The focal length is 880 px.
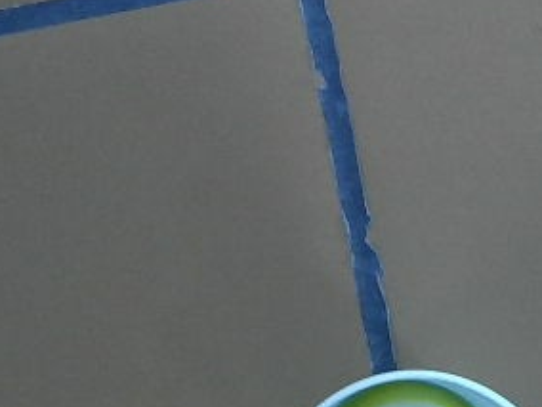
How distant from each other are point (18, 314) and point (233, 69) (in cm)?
11.2

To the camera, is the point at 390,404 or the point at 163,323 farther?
the point at 163,323

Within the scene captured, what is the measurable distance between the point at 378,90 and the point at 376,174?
0.099ft

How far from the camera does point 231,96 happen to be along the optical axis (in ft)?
1.032

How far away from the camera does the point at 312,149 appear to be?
0.310 meters

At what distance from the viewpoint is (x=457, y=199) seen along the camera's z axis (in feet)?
0.995

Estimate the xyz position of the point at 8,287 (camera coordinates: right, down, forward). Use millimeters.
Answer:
(-90, 28, 317)

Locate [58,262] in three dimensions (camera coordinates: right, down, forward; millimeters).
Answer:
(-73, 20, 316)

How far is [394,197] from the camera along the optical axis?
30.6cm

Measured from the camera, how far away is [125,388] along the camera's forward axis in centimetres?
31.0

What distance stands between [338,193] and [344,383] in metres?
0.064

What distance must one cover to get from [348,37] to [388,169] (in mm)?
50

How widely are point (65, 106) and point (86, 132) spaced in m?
0.012

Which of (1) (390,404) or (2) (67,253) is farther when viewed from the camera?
(2) (67,253)

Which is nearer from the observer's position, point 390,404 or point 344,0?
point 390,404

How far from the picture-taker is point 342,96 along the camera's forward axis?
311mm

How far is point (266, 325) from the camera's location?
307 millimetres

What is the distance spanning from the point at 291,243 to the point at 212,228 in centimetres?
2.8

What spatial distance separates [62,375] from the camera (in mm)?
312

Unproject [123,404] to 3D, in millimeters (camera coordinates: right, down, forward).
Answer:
(-49, 67, 309)

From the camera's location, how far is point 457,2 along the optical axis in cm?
30.9
